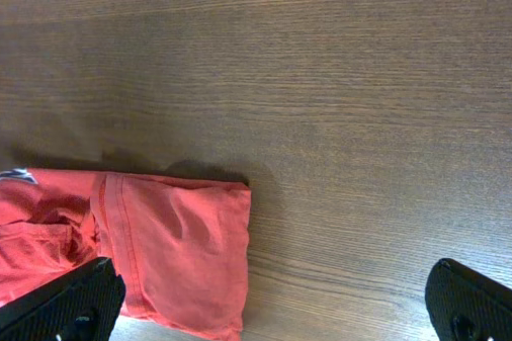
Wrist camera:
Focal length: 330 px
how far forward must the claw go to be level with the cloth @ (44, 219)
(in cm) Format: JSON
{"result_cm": 26.6}
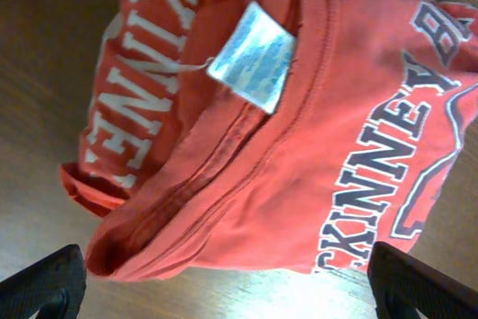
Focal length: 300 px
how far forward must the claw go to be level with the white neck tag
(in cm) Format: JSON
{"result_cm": 5.7}
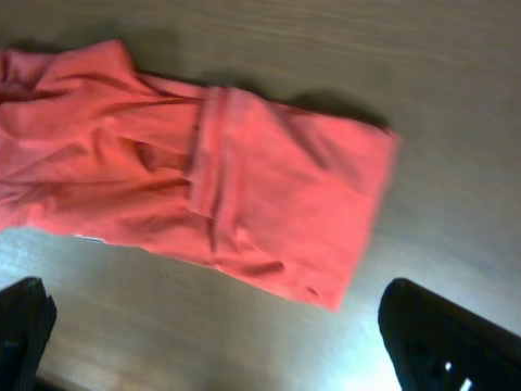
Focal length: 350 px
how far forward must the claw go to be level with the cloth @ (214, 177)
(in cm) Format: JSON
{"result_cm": 25.0}
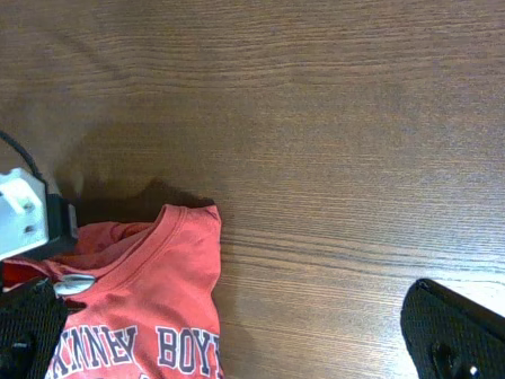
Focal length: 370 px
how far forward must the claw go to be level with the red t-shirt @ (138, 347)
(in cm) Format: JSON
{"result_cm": 18.1}
